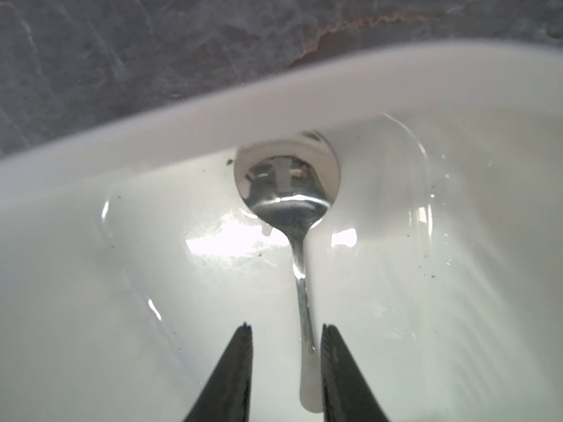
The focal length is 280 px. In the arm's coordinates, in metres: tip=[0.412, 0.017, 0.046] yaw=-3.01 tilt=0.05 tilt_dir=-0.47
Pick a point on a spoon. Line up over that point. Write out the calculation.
Spoon: pixel (279, 194)
Spot straight below the gripper: (285, 265)
Gap right in the image ~ -0.002 m
Gap up in the image ~ 0.037 m
Image right, in the arm's axes = (cos(yaw), sin(yaw)) = (cos(-3.01), sin(-3.01)) = (-0.991, -0.131)
Image up, in the arm's axes = (-sin(yaw), cos(yaw)) = (0.131, -0.991)
Move = gap right * image right + gap up * image up = -0.002 * (-0.991, -0.131) + 0.037 * (0.131, -0.991) = (0.007, -0.036) m
Goal = tip + move = (0.412, 0.017) + (0.007, -0.036) = (0.419, -0.019) m
Length of the move = sqrt(0.007**2 + (-0.036)**2) = 0.037 m
Lined up already (within 0.02 m)? 0.037 >= 0.02, so no
